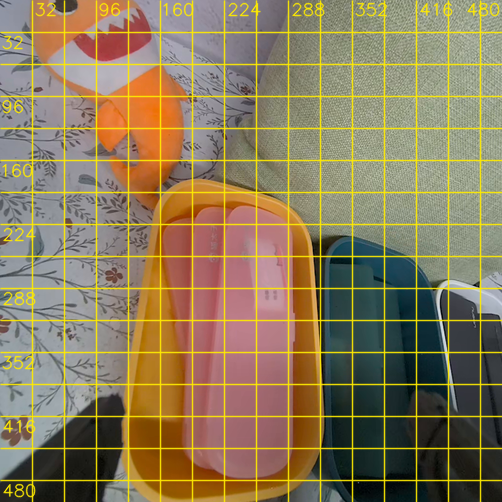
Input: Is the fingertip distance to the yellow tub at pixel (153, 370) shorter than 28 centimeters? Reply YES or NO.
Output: YES
